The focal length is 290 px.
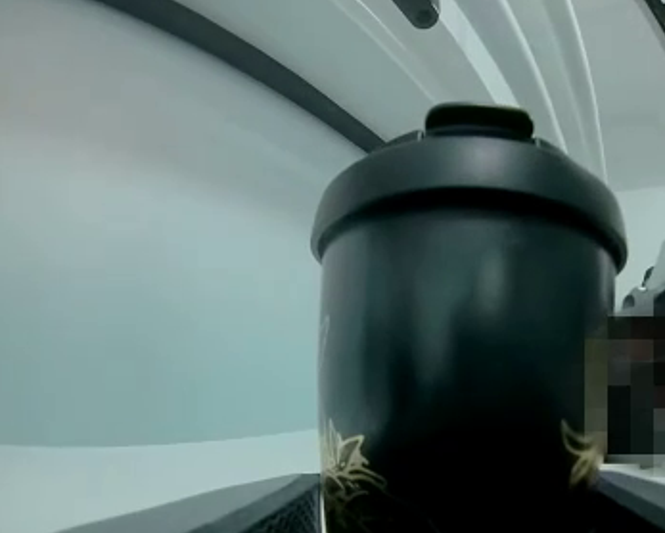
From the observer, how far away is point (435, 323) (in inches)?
2.88

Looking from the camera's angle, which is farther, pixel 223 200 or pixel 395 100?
pixel 395 100

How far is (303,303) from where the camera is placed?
3.074 feet

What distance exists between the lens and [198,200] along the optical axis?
79.9cm

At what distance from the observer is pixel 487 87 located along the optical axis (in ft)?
3.408

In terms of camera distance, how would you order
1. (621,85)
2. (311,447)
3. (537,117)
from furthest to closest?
(537,117)
(621,85)
(311,447)

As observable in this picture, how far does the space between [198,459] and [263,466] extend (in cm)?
9.3

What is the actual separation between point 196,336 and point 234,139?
55.2cm

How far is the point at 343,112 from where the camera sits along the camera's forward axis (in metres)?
1.112

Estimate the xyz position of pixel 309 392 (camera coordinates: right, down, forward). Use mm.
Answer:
(-88, 380, 874)

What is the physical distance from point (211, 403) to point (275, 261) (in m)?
0.420

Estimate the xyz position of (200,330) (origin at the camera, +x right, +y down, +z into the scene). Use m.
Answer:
(-0.333, 0.145, 0.737)

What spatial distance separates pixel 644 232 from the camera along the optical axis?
107.9cm

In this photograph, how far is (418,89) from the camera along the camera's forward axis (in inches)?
36.94

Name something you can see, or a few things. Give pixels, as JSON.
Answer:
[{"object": "flip cap", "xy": [478, 121]}]

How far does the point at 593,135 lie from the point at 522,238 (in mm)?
1572

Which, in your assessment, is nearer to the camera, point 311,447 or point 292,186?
point 311,447

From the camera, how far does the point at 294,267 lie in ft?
3.092
